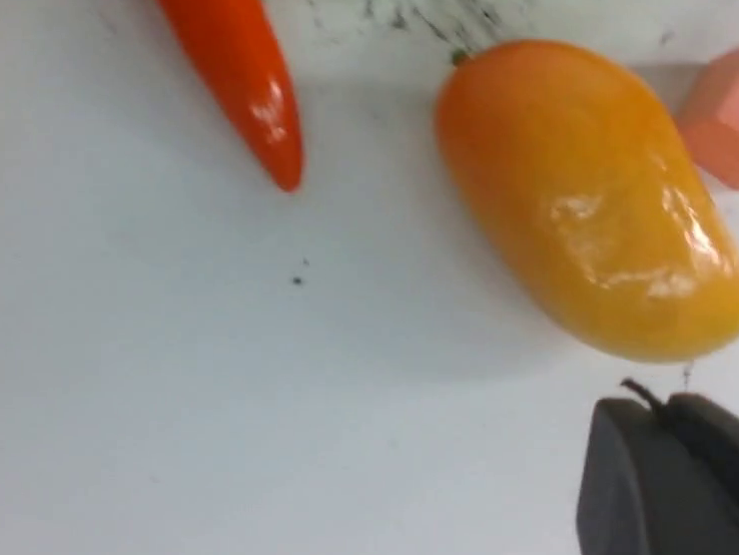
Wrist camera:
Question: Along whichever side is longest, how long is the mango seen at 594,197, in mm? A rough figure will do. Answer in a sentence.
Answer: The longest visible dimension of the mango seen at 594,197 is 104 millimetres.

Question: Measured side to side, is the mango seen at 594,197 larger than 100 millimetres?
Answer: No.

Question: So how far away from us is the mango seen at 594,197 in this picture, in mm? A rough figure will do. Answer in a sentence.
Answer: The mango seen at 594,197 appears at a camera distance of 247 millimetres.

